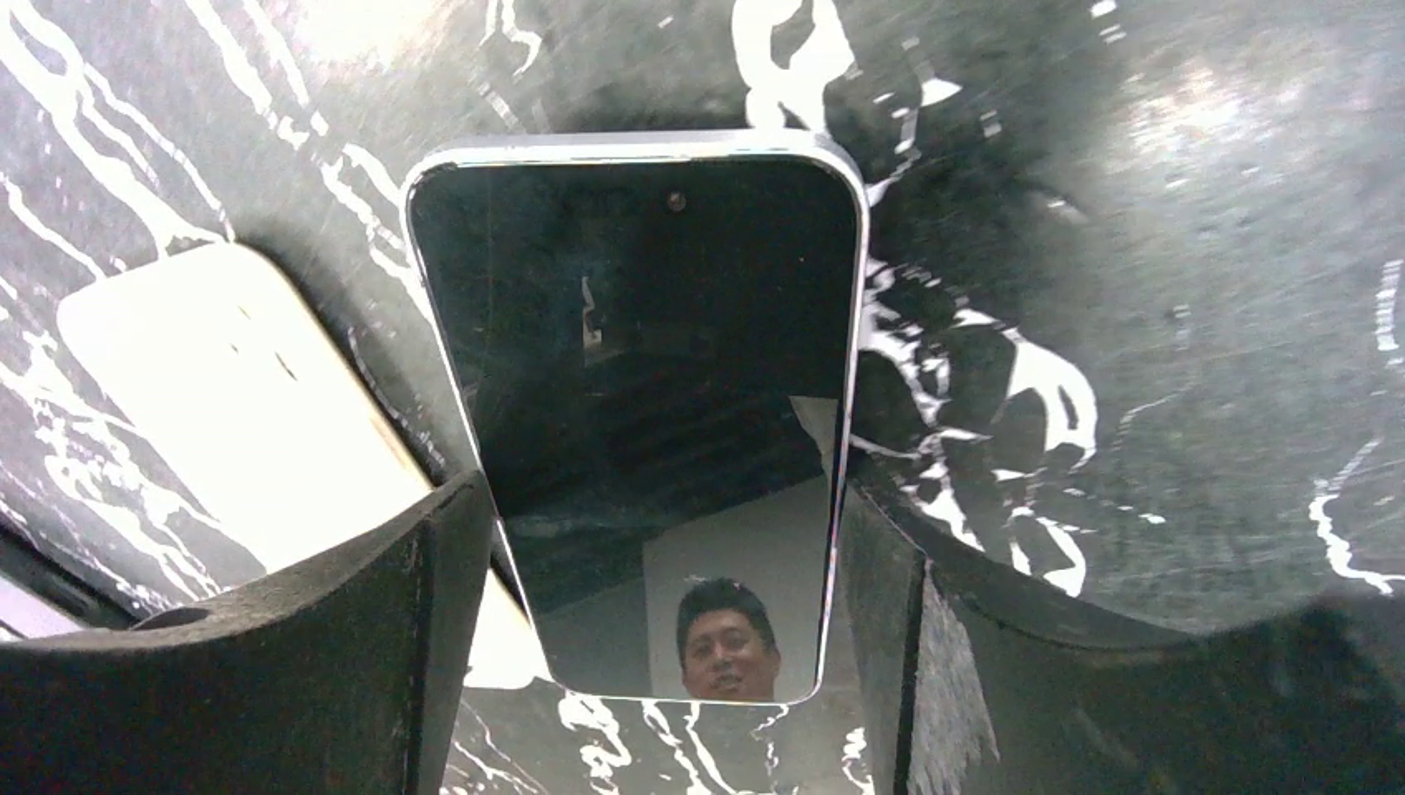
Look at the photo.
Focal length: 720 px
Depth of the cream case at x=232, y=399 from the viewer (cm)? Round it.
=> Approx. 20 cm.
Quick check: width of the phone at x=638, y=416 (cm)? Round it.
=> Approx. 7 cm.
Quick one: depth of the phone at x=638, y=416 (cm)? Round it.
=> Approx. 13 cm.
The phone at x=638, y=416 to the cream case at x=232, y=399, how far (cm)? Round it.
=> Approx. 14 cm.
